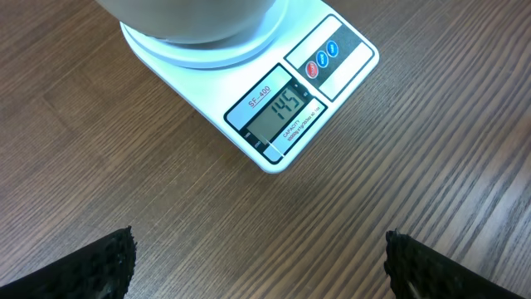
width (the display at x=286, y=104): 0.020 metres
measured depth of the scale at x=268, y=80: 0.218 metres
